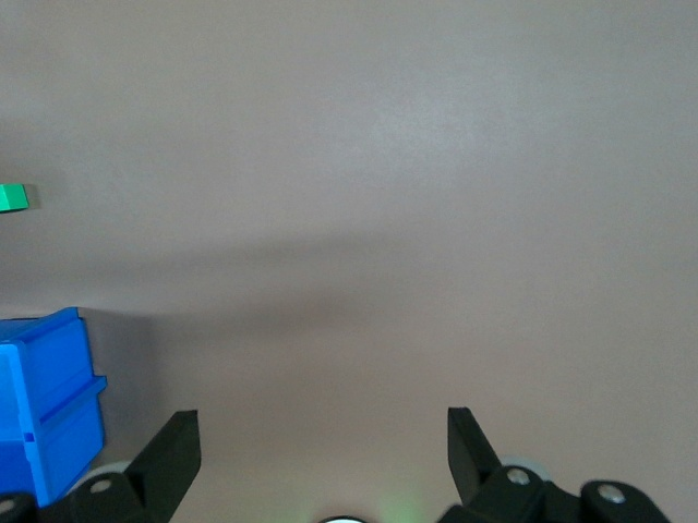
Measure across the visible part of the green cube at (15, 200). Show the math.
Physical span ≈ 3.9 cm
Opposite edges: (15, 183), (15, 210)
Span in the image = 210 - 183 = 27 px
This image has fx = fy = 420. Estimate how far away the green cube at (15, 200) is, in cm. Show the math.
Depth = focal length · physical span / span in the image = 420 · 3.9 / 27 = 60.7 cm
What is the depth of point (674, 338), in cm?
61.6
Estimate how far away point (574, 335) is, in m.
0.622
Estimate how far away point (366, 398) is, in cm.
65.3
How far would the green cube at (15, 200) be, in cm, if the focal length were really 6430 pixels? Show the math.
Depth = focal length · physical span / span in the image = 6430 · 3.9 / 27 = 928.8 cm
